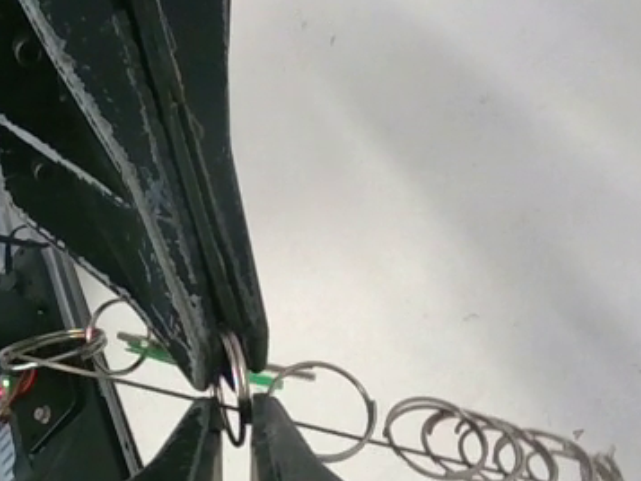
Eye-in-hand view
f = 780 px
Input: between the point at (112, 368) and the point at (503, 8) which is further from camera
Output: point at (112, 368)
Input: Is it the point at (164, 392) or the point at (142, 0) that's closer to the camera?
Output: point at (142, 0)
Input: Tell me the distance between the point at (164, 392) and the point at (503, 8). Answer in mm. Number only.
Output: 309
Input: I'd like the distance from the camera to the point at (410, 384). Answer in mm. Number only.
Output: 395
Input: Let me know the depth of the point at (523, 273). Answer in mm. Number only.
Output: 380
Input: Give me the range from the camera to the point at (284, 140). Answer in mm. Number only.
Output: 522
Input: So how far is the point at (523, 273) from the point at (410, 384)? Answer in mm. Number only.
Output: 78
Input: What is the true 3D distance from the point at (112, 368) to the point at (142, 0)? Answer in mm. Number only.
Output: 435
